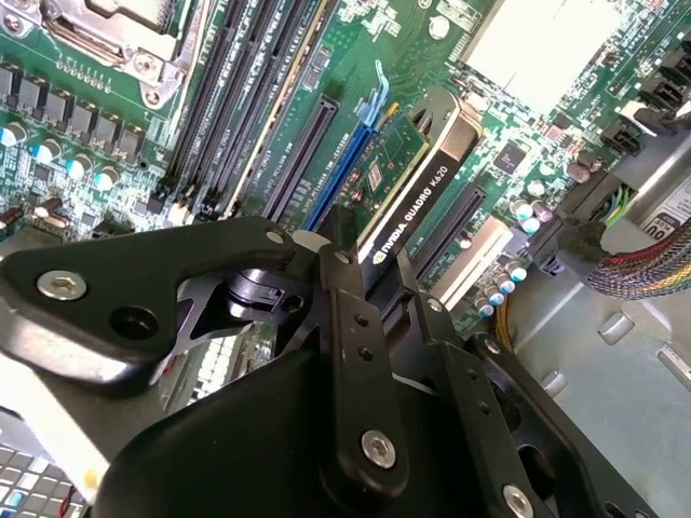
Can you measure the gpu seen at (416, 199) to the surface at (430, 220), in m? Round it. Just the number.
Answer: 0.09
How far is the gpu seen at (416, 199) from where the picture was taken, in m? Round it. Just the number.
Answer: 0.13
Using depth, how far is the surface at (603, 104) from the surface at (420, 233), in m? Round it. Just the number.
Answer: 0.10
